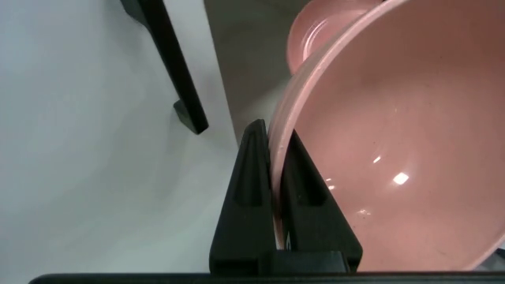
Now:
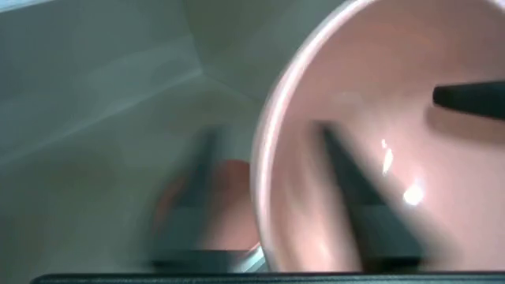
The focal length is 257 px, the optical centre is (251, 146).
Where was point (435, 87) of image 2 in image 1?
out of view
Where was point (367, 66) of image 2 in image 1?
out of view
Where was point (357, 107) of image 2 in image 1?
out of view
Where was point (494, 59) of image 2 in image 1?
out of view
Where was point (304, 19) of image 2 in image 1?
out of view
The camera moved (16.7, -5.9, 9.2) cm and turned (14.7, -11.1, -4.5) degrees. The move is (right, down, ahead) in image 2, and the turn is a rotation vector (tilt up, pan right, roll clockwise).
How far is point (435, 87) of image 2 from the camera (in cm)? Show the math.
Same point in image 1: out of view, so can't triangulate
Depth ≈ 16.0 cm
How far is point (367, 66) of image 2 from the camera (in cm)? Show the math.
Same point in image 1: out of view, so can't triangulate
Depth ≈ 15.0 cm
